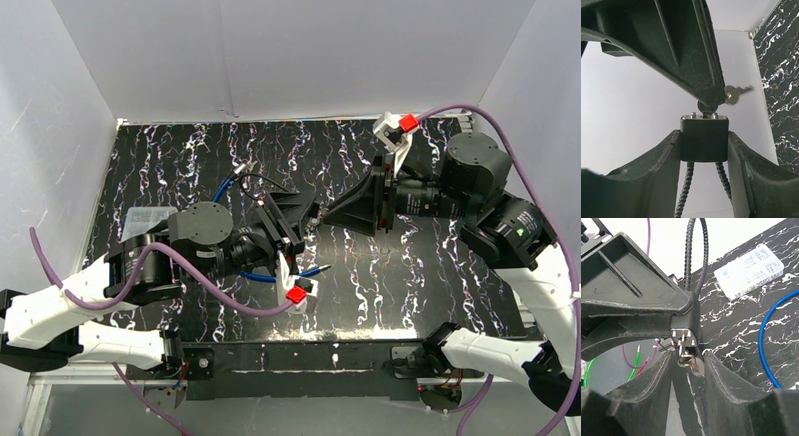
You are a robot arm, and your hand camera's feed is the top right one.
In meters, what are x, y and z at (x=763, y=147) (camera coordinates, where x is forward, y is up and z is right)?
(0.805, -0.164, 0.311)

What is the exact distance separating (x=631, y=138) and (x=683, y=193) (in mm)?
631

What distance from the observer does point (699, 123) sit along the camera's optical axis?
131 mm

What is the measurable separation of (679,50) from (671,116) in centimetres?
66.7

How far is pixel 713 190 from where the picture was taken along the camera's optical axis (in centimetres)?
73.0

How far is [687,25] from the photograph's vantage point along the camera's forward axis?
0.396 ft

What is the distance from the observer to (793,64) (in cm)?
65.1

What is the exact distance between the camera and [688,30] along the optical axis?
12.1 cm

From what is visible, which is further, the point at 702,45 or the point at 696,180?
the point at 696,180

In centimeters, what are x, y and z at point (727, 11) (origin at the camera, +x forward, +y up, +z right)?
(82.0, 41.4, 15.8)

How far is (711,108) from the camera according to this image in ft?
0.45

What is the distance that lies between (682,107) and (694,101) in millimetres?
58

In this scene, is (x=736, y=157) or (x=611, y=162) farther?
(x=611, y=162)

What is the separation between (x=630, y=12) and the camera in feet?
0.42

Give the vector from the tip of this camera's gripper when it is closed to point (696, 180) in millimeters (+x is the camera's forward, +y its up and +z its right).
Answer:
(584, -247, 14)

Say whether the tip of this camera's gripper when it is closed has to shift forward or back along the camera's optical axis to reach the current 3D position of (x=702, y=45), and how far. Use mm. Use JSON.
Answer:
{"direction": "back", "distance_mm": 29}

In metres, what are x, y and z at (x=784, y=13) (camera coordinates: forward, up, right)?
(0.683, 0.345, 0.342)

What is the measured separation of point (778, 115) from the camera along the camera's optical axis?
2.462ft

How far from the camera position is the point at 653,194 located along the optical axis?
68 millimetres

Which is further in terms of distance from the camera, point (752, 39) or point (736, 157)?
point (752, 39)

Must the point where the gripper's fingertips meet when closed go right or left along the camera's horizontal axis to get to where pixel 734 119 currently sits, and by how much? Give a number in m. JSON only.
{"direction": "right", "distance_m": 0.177}

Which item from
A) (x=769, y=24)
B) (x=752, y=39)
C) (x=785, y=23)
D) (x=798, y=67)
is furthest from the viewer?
(x=752, y=39)

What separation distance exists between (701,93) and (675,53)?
0.03 metres

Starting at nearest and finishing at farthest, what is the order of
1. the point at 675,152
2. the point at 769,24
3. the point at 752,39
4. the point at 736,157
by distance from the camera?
the point at 736,157, the point at 675,152, the point at 769,24, the point at 752,39

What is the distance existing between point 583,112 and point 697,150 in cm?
72.1

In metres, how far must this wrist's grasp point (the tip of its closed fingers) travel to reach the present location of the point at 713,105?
0.03

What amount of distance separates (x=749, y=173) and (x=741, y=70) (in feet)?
2.88
